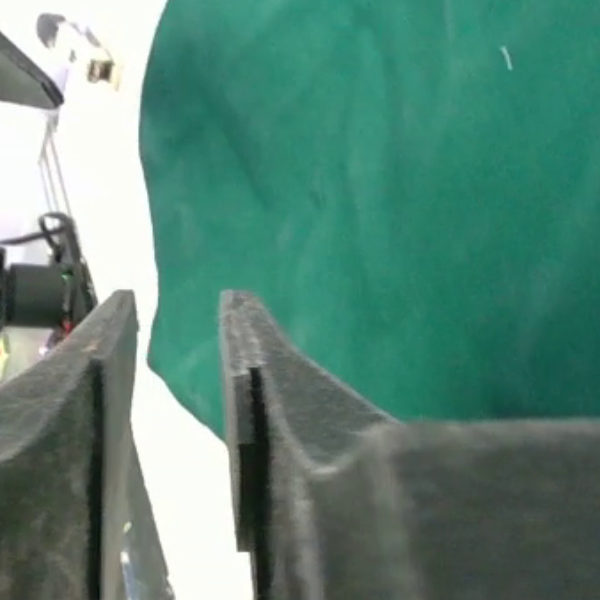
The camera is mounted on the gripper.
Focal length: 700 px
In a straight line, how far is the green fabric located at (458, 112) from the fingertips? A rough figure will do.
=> About 79 mm.
